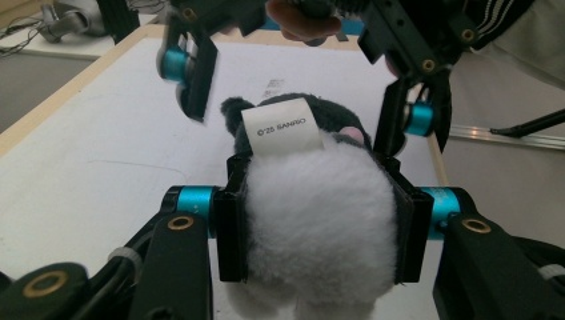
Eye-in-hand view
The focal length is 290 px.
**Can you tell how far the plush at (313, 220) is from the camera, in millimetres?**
74 mm.

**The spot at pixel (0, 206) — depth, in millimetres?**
295 mm.

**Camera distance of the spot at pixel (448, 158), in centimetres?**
126.4 cm.

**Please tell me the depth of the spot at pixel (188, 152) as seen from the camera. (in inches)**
13.6 in.

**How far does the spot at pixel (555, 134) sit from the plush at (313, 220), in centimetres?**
181.2 cm.

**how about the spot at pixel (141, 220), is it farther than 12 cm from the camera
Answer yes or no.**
Yes.

